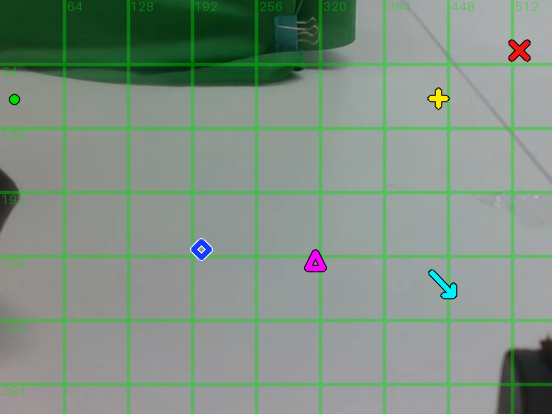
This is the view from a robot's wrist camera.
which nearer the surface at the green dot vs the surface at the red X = the surface at the green dot
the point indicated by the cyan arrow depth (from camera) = 42.0 centimeters
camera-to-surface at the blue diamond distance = 44.6 centimeters
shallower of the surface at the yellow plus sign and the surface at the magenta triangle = the surface at the magenta triangle
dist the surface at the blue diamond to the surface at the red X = 48.5 centimeters
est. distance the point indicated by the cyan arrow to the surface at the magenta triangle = 8.2 centimeters
